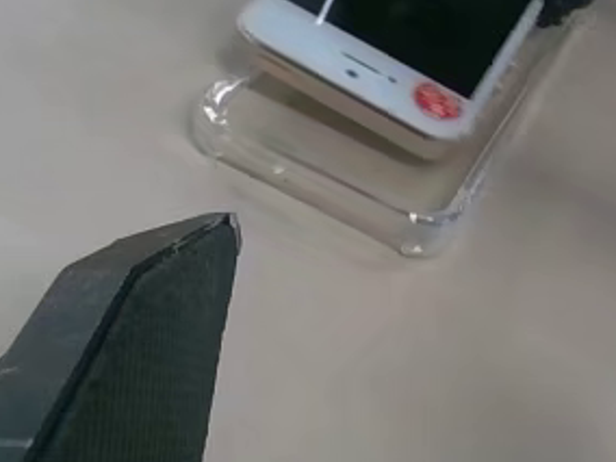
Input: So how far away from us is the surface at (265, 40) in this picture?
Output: 7.4 in
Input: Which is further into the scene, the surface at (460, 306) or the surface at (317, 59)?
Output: the surface at (317, 59)
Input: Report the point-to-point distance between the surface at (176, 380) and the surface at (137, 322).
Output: 0.5 in
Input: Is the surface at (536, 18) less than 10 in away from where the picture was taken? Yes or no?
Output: yes
